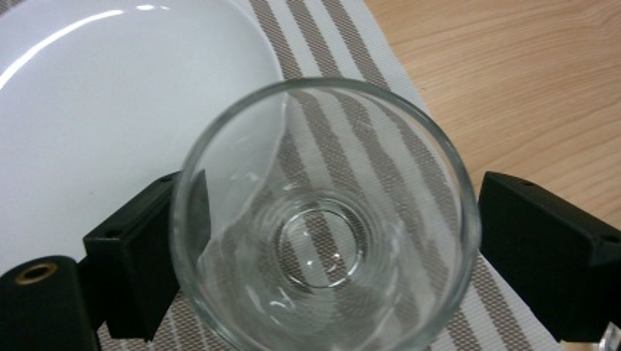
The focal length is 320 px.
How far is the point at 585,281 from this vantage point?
6.6cm

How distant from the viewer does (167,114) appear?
191 millimetres

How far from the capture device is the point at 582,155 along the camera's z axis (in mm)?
182

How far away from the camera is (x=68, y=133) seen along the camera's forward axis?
0.189 meters

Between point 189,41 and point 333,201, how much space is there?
13.9 cm

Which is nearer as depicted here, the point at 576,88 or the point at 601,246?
the point at 601,246

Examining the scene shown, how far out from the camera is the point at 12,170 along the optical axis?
0.182m

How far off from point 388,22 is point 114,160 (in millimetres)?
193

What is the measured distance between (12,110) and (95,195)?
8.1cm

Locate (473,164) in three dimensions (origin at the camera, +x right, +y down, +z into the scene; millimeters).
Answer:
(94, -7, 182)

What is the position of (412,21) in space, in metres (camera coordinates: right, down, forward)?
(0.068, -0.104, 0.211)

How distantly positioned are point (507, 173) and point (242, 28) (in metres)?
0.178

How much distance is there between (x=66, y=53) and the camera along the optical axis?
202 mm

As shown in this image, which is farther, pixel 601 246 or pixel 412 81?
pixel 412 81

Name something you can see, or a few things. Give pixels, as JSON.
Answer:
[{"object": "clear glass", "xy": [322, 220]}]

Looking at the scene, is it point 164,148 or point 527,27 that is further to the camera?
point 527,27

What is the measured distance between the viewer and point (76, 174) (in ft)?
0.597

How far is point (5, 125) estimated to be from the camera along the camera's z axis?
0.190 m
